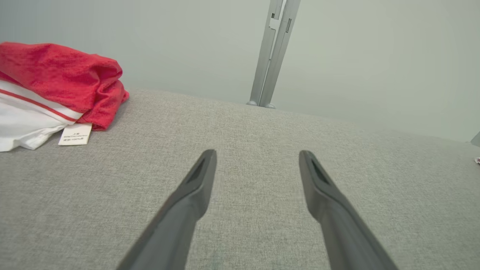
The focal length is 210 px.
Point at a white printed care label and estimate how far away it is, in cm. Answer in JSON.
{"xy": [75, 136], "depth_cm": 21.6}
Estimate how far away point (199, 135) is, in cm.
26.5
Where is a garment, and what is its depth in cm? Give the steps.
Pixel: (53, 87)
Edges: (54, 44), (54, 132)
Apparent span = 132 - 44 = 88 px
True span ≈ 9.5 cm
Depth = focal length × true span / apparent span = 210 × 9.5 / 88 = 22.7 cm
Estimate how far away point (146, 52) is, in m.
0.590
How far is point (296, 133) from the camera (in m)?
0.322
